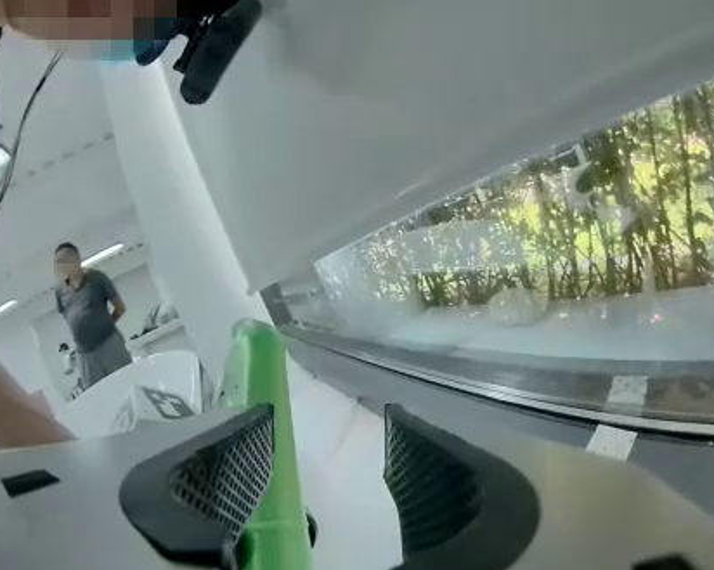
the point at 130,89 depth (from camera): 49.0 centimeters.
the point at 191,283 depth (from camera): 58.7 centimeters.
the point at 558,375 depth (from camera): 27.5 centimeters.
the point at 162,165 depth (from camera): 54.8 centimeters.
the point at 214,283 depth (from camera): 61.2 centimeters.
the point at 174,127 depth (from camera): 56.0 centimeters.
